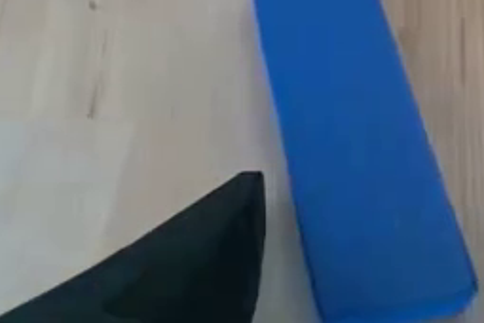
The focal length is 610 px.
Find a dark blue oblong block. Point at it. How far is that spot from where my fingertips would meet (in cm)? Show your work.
Where the fingertips would meet: at (395, 198), depth ~ 10.9 cm
Dark blue oblong block: at (386, 255), depth ~ 9.6 cm
Ahead = object depth - fingertip depth = 9.6 - 10.9 = -1.3 cm
Right of the fingertips ~ -0.3 cm
Down from the fingertips ~ 0.7 cm
Distance = sqrt(ahead**2 + right**2 + down**2) = sqrt((-1.3)**2 + (-0.3)**2 + 0.7**2) = 1.5 cm
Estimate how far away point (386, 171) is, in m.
0.104
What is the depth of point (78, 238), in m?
0.114
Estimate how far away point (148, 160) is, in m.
0.122
